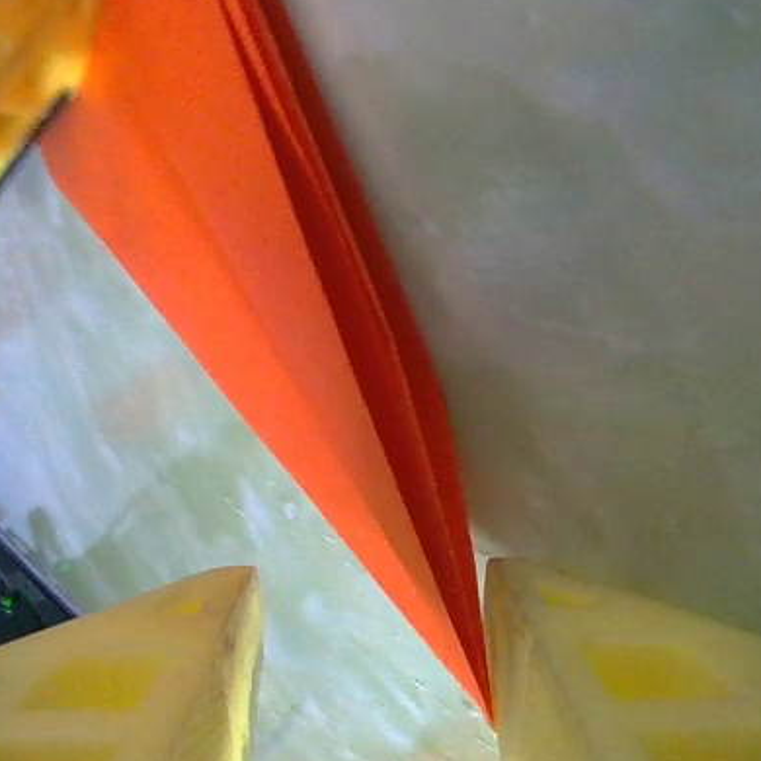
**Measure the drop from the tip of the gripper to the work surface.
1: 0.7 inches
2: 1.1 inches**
1

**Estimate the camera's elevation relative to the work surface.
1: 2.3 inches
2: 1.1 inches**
1

